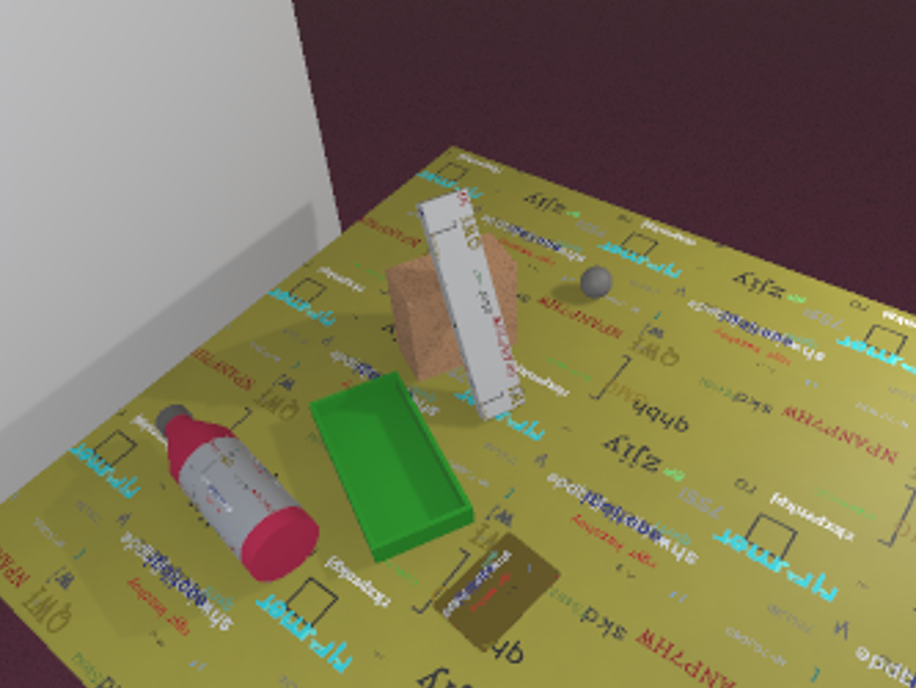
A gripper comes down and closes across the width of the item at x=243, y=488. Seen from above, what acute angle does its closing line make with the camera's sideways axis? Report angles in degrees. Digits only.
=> 39
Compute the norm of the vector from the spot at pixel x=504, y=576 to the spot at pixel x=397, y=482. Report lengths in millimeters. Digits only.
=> 121
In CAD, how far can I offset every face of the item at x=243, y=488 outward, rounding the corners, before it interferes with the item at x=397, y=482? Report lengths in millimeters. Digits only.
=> 31
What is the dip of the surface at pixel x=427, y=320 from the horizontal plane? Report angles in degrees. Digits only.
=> 90
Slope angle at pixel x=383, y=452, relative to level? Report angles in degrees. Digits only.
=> 0
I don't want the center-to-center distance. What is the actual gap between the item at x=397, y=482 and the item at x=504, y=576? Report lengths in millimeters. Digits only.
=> 26
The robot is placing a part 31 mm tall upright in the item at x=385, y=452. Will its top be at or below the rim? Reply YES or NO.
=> NO
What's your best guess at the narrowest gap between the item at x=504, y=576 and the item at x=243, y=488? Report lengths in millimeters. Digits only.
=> 103
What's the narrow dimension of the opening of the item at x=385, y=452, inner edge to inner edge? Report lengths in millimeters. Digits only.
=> 76
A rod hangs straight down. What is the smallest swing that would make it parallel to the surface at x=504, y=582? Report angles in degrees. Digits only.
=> 90
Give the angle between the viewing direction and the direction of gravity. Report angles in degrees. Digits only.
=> 44
